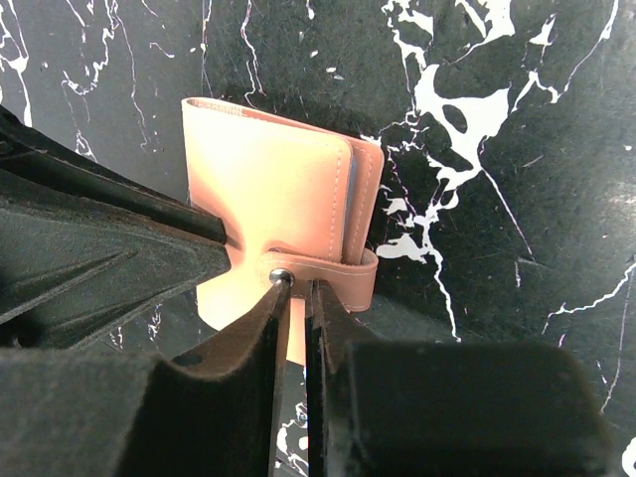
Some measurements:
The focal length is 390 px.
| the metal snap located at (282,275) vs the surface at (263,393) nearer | surface at (263,393) |
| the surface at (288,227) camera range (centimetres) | 14.4 |
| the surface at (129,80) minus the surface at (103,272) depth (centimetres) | 4.1 |
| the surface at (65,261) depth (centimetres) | 12.3 |
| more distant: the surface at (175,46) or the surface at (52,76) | surface at (52,76) |
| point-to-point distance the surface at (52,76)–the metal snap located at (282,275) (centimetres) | 16.1 |
